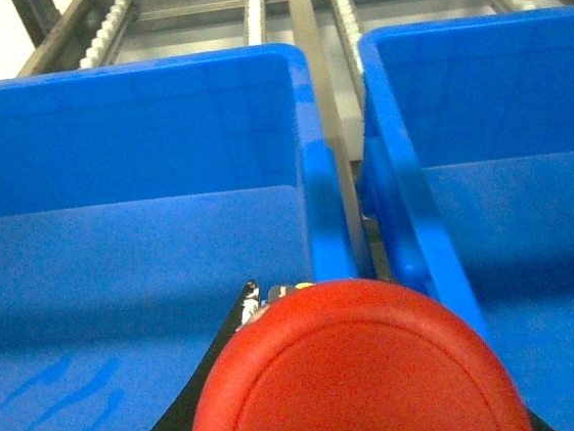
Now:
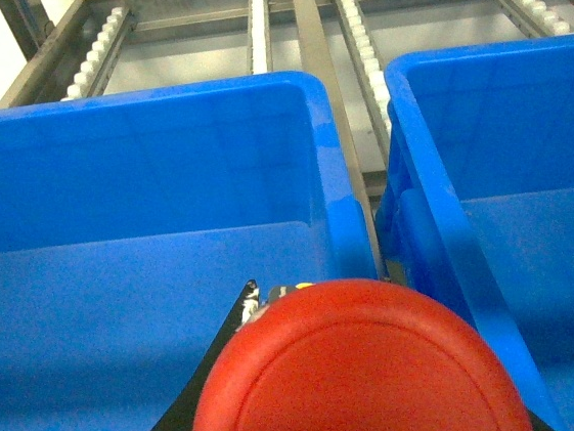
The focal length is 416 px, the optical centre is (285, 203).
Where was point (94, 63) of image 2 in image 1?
[99, 50]
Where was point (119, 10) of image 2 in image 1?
[122, 1]
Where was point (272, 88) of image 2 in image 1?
[260, 58]
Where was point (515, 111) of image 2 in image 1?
[475, 81]
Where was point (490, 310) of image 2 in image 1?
[425, 218]
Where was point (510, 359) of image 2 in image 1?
[436, 250]
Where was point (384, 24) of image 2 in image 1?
[375, 15]
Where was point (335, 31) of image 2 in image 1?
[328, 22]
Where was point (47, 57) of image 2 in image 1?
[55, 44]
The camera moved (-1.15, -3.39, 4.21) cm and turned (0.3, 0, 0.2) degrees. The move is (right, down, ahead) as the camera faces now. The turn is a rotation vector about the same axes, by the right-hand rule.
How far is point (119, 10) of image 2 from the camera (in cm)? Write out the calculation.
Match in image 1: (122, 1)
Lens distortion: small
Without the rotation = (122, 1) rotated by (-0.3, 0, -0.2) degrees = (122, 4)
Shift in y = 4 - 10 = -6 px, too small to triangulate
Estimated depth ~ 82.4 cm
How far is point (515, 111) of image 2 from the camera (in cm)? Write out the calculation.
Match in image 1: (475, 81)
Lens distortion: small
Without the rotation = (475, 81) rotated by (-0.3, 0, -0.2) degrees = (474, 83)
Shift in x = 474 - 515 = -41 px
Pixels from centre = 474 - 285 = 189 px
Depth = (focal length * move right - pixels from centre * move ahead) / shift = (416 * (-1.15) - 189 * 4.21) / (-41) = (-478.4 - 795.69) / (-41) = -1274.09 / (-41) = 31.1 cm
